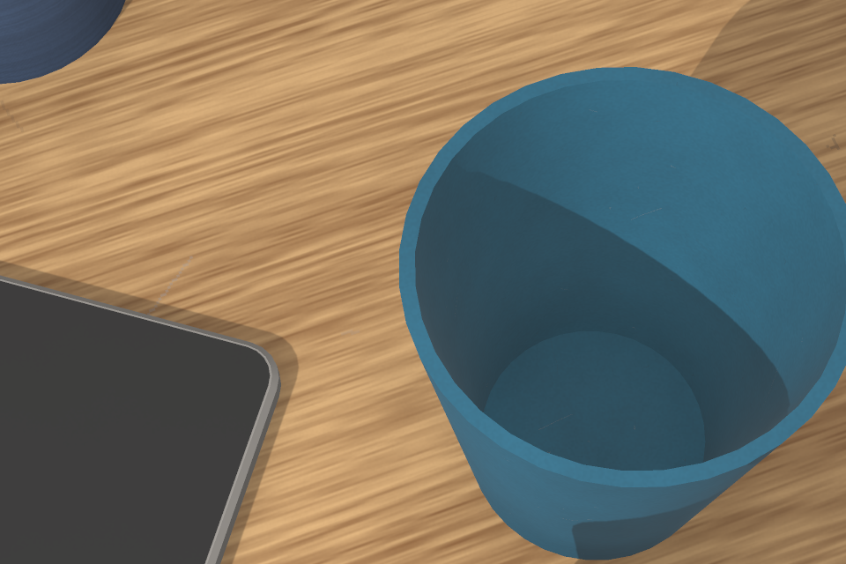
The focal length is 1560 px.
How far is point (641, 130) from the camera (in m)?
0.316
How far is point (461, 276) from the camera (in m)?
0.328
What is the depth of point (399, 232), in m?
0.403
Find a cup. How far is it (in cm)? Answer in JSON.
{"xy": [623, 300], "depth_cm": 37.1}
